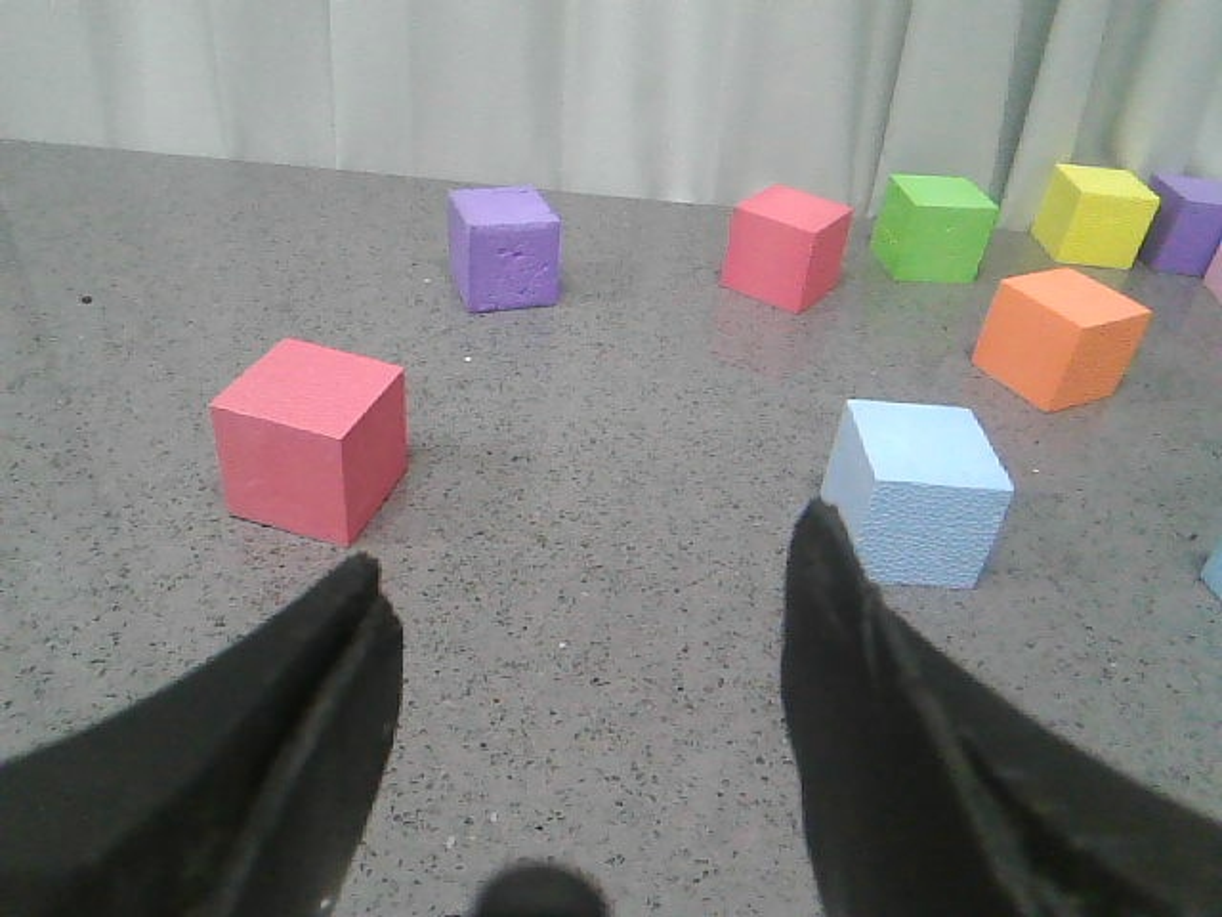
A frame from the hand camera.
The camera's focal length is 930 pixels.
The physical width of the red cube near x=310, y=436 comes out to 9 cm.
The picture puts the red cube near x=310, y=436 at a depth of 38 cm.
